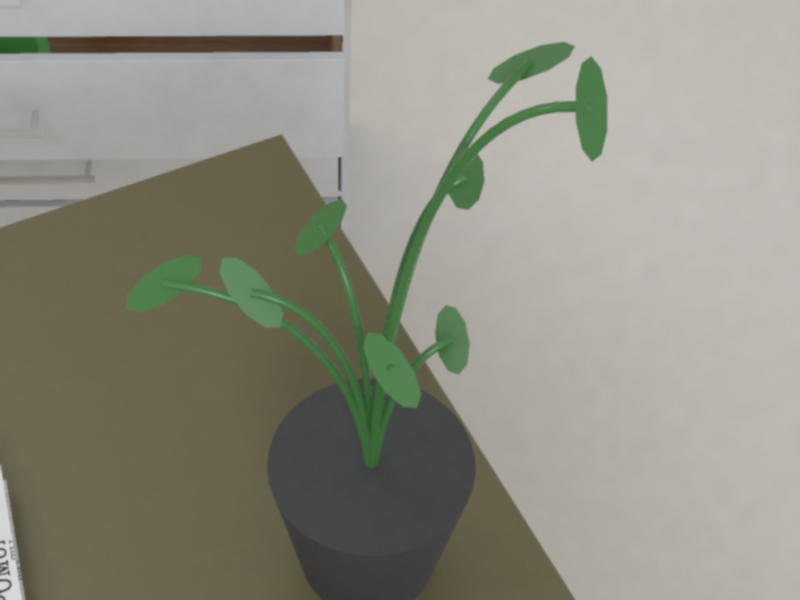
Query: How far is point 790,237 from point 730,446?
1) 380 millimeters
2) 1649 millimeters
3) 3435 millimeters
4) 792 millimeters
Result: 1
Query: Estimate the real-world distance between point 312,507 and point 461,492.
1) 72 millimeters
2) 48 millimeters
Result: 1
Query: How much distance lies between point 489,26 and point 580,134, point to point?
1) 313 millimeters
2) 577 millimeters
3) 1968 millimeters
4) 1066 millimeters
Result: 3
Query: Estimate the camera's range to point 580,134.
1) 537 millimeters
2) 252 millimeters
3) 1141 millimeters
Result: 1
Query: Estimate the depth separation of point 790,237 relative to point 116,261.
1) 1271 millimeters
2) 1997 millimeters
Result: 1
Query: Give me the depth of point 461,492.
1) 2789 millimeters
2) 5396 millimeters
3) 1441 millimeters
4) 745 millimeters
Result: 4
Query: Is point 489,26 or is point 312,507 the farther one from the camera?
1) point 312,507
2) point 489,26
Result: 2
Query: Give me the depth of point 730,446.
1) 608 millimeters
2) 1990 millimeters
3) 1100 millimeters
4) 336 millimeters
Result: 2
